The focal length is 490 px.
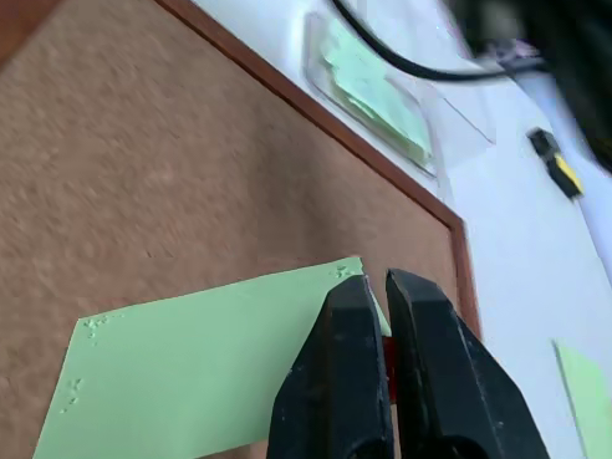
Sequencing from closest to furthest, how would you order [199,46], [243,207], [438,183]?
[243,207] → [199,46] → [438,183]

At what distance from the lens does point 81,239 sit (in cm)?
15.3

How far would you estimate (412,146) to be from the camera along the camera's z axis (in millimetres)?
365

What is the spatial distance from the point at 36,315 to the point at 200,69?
142 millimetres

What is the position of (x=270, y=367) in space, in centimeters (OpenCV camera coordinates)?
(-0.8, 3.0, 10.5)

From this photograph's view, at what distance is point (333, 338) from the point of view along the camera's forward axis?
2.86 inches

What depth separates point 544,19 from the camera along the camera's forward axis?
109 mm

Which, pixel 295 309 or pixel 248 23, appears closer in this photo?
pixel 295 309

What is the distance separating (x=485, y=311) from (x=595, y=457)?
6.00 inches

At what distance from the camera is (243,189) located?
0.702ft

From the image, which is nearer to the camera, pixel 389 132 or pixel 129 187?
pixel 129 187

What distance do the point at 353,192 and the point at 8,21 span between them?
0.173 metres

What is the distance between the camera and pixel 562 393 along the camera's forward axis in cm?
37.4

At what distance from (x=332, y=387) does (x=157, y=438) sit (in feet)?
0.165

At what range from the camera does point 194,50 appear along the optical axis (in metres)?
0.237

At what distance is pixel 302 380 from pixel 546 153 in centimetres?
68.5

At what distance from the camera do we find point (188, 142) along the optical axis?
8.06 inches

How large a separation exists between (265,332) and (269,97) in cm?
17.7

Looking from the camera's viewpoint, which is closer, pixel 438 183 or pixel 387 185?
pixel 387 185

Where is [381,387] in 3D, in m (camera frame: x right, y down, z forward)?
(0.010, 0.021, 0.065)

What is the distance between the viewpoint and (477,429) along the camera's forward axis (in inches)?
2.31

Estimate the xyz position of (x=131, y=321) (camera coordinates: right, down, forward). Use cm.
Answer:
(-4.5, 2.4, 12.8)

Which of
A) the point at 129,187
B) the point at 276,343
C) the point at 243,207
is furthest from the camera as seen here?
the point at 243,207
